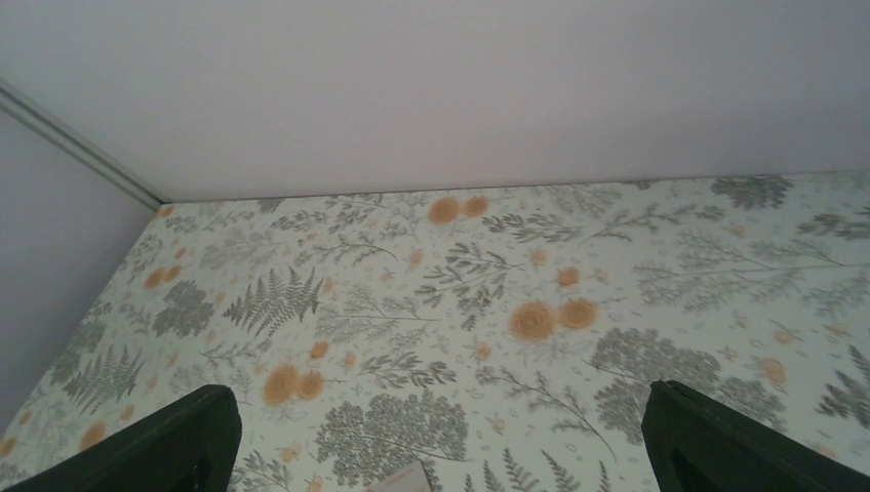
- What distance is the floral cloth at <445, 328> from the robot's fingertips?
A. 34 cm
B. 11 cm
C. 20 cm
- A.
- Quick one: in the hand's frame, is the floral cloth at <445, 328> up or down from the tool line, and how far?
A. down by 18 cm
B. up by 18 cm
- A.
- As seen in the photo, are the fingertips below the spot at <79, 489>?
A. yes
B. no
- B.
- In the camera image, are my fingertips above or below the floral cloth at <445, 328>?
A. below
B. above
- A.
